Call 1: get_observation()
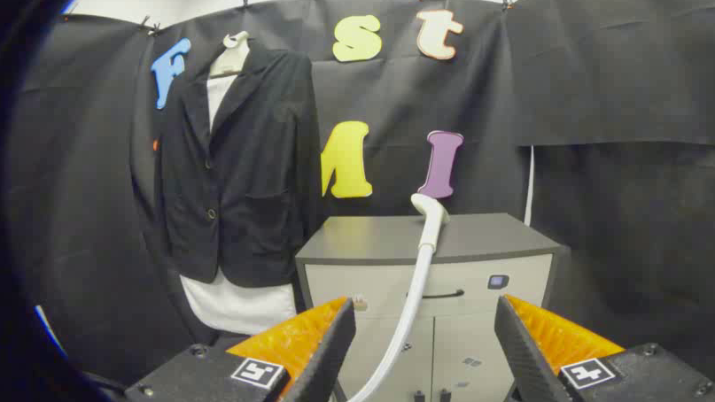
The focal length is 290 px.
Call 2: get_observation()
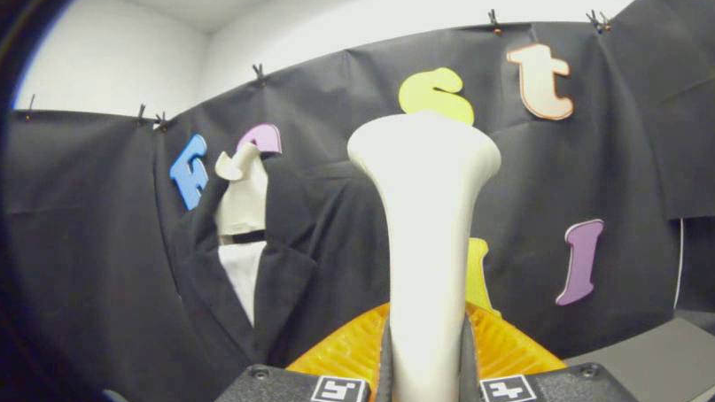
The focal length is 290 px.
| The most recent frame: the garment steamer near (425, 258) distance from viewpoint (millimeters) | 117 |
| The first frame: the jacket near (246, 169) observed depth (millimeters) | 608 |
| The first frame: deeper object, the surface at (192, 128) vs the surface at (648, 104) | surface at (192, 128) |
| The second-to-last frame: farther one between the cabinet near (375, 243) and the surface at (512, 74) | surface at (512, 74) |
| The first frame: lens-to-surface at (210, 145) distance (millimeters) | 603 |
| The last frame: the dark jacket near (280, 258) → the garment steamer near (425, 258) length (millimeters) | 245 |
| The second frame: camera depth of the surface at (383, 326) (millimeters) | 117 |
